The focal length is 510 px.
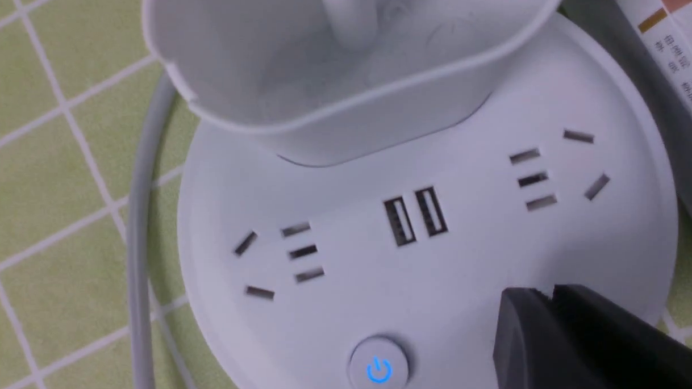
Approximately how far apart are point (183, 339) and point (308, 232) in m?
0.07

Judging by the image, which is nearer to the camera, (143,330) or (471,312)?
(471,312)

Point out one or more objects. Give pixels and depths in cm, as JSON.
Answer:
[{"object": "blue-lit button", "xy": [378, 368], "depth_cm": 13.1}]

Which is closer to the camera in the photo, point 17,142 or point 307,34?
point 307,34

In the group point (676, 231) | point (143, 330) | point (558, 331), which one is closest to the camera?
point (558, 331)

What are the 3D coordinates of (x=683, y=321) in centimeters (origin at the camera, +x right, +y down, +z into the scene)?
(10.2, 3.8, 15.4)

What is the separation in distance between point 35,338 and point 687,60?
0.21m

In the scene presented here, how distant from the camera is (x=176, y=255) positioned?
0.17 meters

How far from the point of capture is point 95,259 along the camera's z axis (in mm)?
173

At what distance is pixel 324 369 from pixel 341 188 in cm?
4.8

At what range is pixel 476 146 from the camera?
0.433 feet

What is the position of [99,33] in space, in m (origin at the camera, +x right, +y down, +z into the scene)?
(-0.084, -0.055, 0.176)

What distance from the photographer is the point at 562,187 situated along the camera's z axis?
0.13 metres

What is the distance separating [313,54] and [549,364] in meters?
0.09

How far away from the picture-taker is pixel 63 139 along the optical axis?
6.92 inches

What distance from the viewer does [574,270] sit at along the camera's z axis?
5.06 inches

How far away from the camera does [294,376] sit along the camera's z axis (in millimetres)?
135

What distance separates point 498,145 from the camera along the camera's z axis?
0.13 meters
